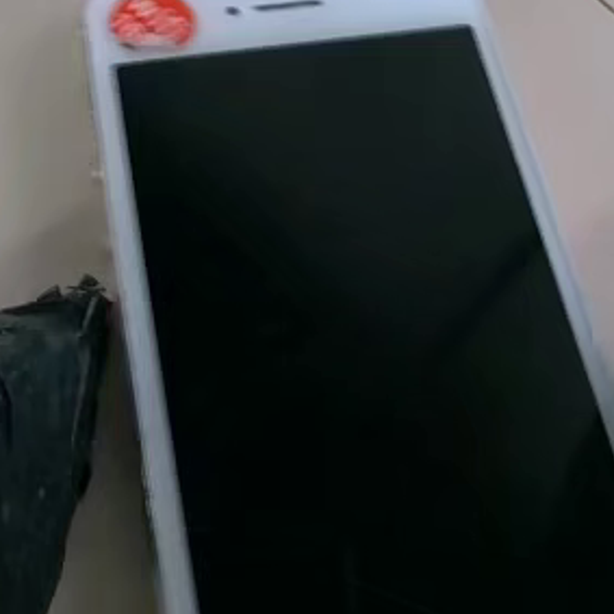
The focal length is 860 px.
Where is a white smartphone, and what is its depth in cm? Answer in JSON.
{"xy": [359, 376], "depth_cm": 9.3}
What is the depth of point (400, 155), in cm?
10.7
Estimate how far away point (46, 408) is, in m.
0.078
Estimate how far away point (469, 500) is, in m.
0.091
